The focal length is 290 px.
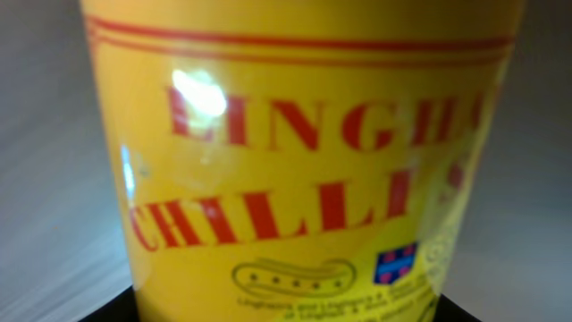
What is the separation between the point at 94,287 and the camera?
21.7cm

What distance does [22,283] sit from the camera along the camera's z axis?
0.776 ft

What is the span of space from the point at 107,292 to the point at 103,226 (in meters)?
0.050

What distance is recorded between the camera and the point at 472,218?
148mm

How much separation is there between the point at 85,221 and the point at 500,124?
0.273 metres

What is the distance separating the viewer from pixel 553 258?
0.140 m

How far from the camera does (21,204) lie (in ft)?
0.754

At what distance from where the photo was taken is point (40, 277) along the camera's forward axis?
0.757ft

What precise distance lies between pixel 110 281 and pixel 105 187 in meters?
0.070

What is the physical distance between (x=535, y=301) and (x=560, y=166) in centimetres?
6.8

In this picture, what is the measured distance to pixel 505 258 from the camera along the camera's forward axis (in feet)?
0.477

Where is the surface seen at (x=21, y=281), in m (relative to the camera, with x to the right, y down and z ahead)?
(-0.216, 0.099, 0.236)

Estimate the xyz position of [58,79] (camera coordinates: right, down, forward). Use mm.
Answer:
(-165, -59, 210)

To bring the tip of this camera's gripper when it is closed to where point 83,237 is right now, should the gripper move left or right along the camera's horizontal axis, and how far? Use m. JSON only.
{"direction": "left", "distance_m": 0.150}

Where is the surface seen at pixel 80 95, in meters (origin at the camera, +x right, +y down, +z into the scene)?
(-0.145, -0.047, 0.206)

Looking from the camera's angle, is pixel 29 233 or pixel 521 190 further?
pixel 29 233

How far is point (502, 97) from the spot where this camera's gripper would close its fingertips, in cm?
13.5

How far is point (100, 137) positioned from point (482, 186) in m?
0.240

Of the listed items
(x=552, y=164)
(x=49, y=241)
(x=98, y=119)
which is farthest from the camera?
(x=49, y=241)

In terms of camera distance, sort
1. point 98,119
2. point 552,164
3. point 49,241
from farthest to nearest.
point 49,241
point 98,119
point 552,164

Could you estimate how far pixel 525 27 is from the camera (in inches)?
5.37

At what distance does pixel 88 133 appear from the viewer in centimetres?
20.7

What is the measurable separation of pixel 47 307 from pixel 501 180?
330 mm

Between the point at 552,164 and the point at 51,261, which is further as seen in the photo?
the point at 51,261

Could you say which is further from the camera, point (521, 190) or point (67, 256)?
point (67, 256)

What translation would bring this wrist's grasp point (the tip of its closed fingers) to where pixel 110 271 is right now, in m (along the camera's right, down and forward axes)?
(-0.127, 0.047, 0.117)

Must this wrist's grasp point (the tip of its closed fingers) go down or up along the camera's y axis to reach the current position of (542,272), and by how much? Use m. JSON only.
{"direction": "down", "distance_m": 0.020}
